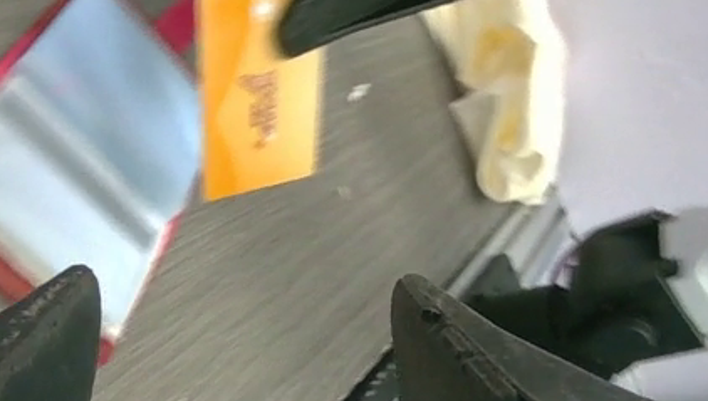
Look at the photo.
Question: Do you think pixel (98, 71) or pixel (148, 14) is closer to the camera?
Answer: pixel (98, 71)

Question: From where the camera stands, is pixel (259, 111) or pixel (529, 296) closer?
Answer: pixel (259, 111)

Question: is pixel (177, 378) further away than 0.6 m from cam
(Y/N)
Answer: N

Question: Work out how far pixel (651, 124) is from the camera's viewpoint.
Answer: 0.756 m

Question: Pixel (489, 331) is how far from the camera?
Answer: 0.109 m

